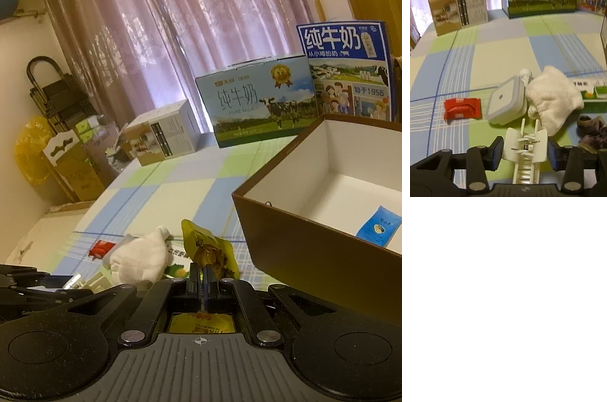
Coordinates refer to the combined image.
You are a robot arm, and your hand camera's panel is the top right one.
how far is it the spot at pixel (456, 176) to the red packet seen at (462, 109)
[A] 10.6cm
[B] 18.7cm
[A]
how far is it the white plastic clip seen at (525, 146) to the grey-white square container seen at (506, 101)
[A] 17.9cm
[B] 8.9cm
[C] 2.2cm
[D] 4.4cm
[B]
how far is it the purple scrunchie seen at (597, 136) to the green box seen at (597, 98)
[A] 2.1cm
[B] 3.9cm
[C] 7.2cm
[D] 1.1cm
[C]
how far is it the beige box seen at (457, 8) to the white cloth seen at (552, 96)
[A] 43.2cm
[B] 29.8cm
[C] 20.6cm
[A]
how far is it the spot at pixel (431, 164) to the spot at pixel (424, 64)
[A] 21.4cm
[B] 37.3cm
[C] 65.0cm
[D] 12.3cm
[B]
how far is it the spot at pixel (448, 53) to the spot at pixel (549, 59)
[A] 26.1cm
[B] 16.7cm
[A]
